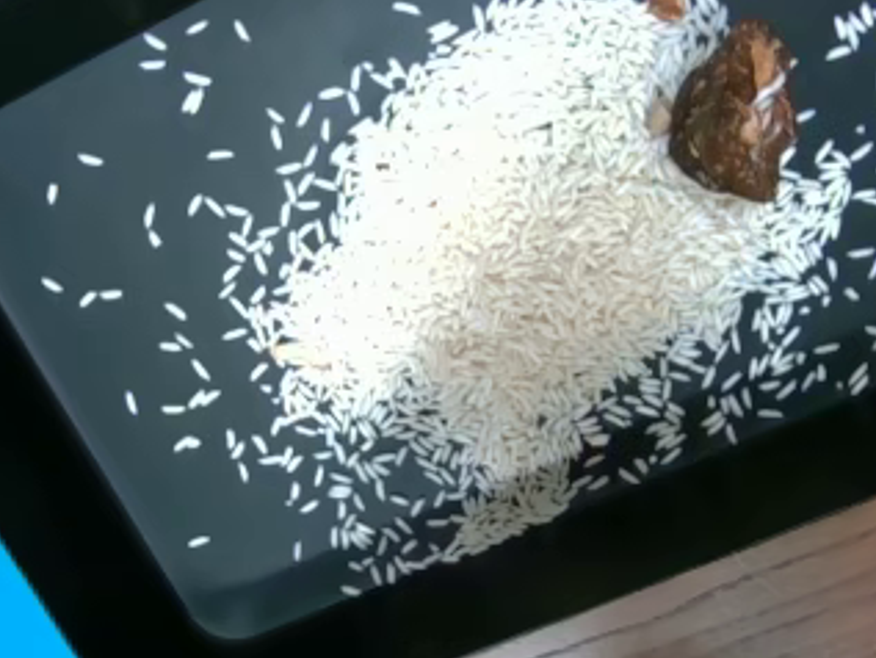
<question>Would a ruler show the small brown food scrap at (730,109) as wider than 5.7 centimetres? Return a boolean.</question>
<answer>false</answer>
